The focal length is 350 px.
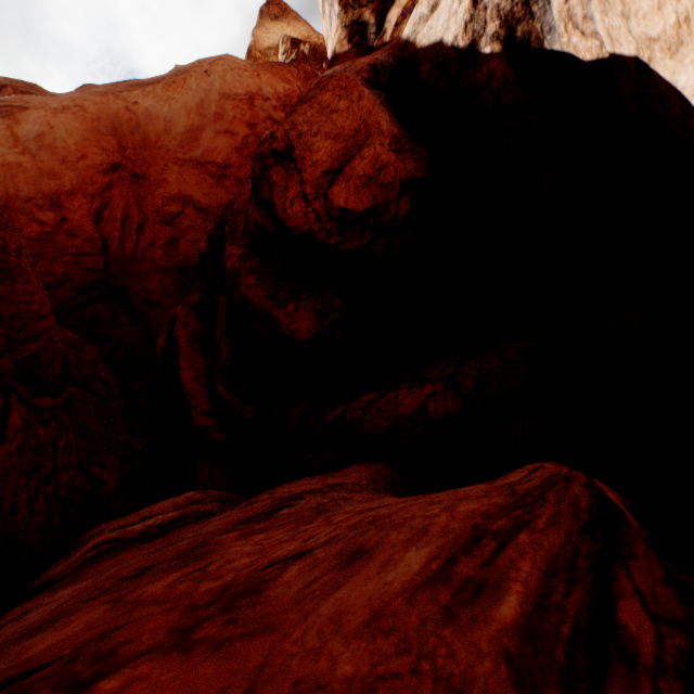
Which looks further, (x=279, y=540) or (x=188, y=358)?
(x=188, y=358)

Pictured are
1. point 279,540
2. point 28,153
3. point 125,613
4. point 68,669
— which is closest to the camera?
point 68,669

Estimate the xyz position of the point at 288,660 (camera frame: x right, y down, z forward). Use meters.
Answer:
(-0.25, 1.33, 1.47)

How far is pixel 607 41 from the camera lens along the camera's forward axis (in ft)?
9.55

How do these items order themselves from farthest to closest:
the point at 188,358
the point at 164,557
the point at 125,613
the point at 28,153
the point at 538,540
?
the point at 28,153 → the point at 188,358 → the point at 164,557 → the point at 538,540 → the point at 125,613

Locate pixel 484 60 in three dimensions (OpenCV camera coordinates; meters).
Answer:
(1.78, -3.73, 4.51)

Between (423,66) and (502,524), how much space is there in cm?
650

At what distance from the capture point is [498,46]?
436 cm

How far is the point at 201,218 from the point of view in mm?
11125

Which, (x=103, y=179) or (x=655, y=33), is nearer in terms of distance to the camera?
(x=655, y=33)

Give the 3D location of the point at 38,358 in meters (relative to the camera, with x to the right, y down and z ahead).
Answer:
(-4.30, 0.16, 4.84)

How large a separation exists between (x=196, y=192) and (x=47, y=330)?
24.5ft

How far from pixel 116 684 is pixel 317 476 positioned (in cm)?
317

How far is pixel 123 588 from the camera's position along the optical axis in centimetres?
218

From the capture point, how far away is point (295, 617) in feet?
5.49

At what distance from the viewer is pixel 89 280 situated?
1066 cm

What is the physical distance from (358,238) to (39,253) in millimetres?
9642

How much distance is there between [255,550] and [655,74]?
4.43 m

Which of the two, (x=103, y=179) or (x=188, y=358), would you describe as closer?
(x=188, y=358)

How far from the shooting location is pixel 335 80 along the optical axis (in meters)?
6.07

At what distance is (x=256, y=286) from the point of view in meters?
6.21

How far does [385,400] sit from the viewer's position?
204 inches

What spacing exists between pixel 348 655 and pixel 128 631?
3.72 feet
